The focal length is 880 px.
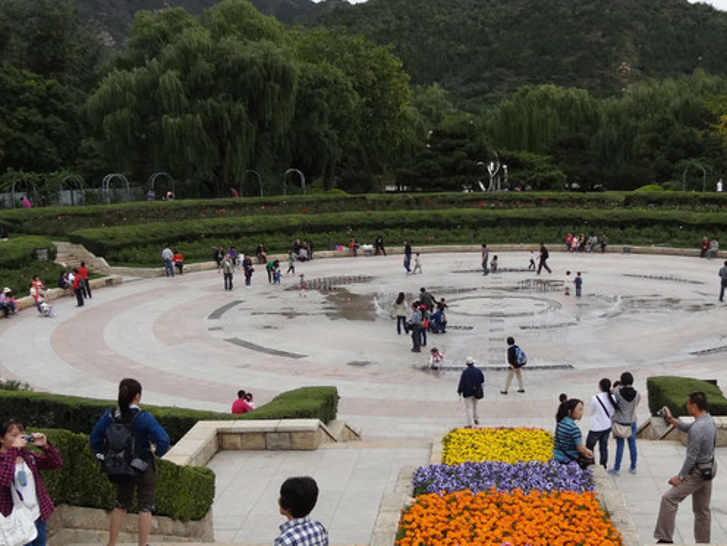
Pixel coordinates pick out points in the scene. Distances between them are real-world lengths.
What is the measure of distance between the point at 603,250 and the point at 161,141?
24722 mm

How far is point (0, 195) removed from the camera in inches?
1946

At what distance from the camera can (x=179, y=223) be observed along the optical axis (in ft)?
139

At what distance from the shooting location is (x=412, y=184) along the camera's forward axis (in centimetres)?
6708

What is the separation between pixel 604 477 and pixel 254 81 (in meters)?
43.4

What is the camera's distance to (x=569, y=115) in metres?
73.3

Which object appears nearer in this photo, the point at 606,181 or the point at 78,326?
the point at 78,326

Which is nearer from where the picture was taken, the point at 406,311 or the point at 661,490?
the point at 661,490

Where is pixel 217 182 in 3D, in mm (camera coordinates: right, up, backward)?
(-8230, 5029, -52666)

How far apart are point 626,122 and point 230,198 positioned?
3433cm

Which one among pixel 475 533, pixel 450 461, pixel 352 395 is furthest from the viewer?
pixel 352 395

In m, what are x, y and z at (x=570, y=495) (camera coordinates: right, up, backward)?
(2.26, -2.42, -9.22)

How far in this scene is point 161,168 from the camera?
51456 millimetres

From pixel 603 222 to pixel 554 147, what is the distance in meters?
27.3

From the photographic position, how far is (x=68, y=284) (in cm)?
3301

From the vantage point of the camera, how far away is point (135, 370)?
21661 millimetres

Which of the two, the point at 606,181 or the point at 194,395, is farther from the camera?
the point at 606,181

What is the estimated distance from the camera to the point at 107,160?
53367mm

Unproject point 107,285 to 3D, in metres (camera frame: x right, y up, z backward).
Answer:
(-9.84, -0.60, -35.59)

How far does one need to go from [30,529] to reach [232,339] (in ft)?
59.5

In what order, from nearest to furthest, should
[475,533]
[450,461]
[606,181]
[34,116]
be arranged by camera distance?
[475,533] → [450,461] → [34,116] → [606,181]

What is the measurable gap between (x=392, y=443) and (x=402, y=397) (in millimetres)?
4048

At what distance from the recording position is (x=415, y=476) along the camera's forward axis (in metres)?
10.4
